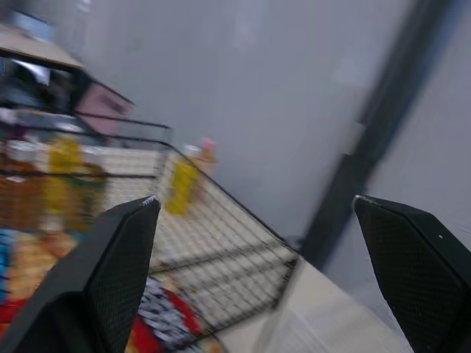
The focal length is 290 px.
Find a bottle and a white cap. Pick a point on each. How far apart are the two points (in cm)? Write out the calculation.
Bottle: at (182, 202), depth ≈ 61.5 cm
White cap: at (190, 151), depth ≈ 64.8 cm
Offset in the image plane ≈ 11.3 cm
Depth offset = 64.8 − 61.5 = 3.3 cm
Straight-line distance = √(offset in the image plane² + depth offset²) = √(11.3² + 3.3²) = 11.8 cm
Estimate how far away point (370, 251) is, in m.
0.094
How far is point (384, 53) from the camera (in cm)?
61.2
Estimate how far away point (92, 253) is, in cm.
6.3
